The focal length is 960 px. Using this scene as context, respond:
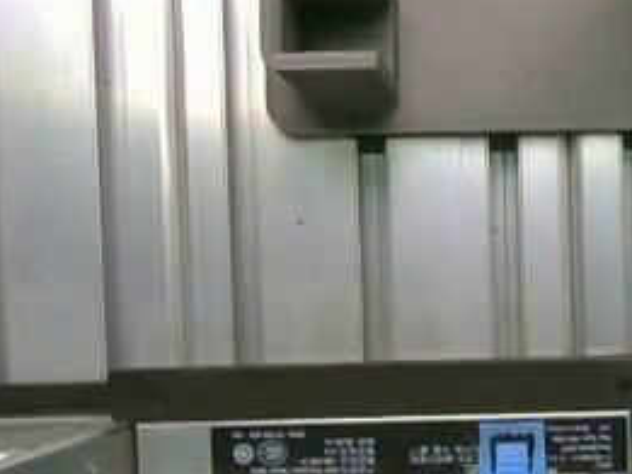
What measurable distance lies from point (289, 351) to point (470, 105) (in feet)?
0.30

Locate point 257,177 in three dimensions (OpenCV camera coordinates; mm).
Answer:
(-17, -17, 300)

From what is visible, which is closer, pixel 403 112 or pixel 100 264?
pixel 403 112

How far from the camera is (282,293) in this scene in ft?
0.97

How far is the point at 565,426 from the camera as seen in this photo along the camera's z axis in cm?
25.9

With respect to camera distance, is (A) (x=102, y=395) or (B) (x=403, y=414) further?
(A) (x=102, y=395)

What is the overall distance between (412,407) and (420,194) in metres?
0.07

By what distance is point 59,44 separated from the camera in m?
0.32

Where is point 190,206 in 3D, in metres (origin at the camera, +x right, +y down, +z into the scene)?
(-0.037, -0.009, 0.304)

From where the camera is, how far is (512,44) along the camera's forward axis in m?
0.28

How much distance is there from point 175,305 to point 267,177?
0.05 meters

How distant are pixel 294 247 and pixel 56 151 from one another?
0.08m

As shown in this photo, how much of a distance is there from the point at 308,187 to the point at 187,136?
0.04 meters

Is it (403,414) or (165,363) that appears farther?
(165,363)

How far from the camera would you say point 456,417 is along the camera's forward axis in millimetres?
266

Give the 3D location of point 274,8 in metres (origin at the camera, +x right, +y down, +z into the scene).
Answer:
(-0.009, -0.058, 0.256)

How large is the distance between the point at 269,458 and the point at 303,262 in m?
0.06

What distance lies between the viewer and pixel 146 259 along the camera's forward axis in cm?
30.5

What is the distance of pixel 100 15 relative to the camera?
31.4cm

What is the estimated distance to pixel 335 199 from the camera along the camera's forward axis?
0.29 metres

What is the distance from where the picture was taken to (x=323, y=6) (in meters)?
0.28
